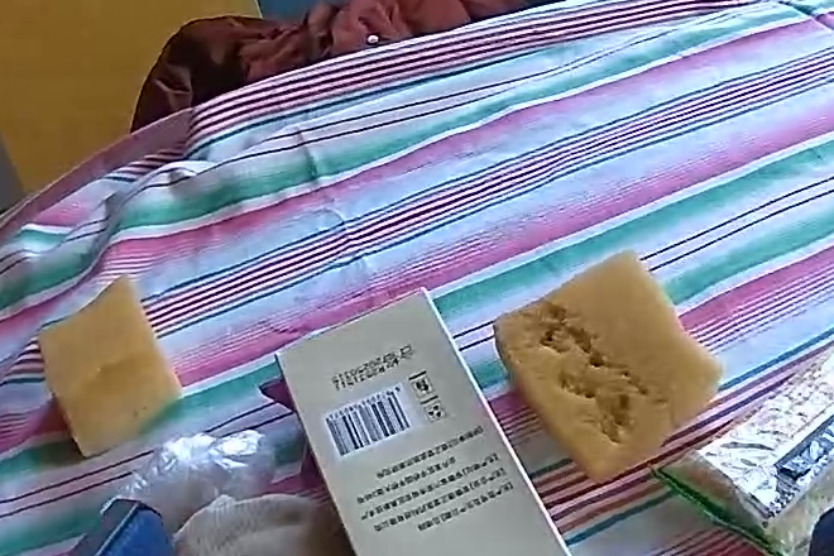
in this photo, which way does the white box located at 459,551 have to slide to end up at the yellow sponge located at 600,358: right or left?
Right.
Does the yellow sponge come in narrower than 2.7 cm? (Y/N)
N.
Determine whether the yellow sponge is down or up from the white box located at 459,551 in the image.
Up.
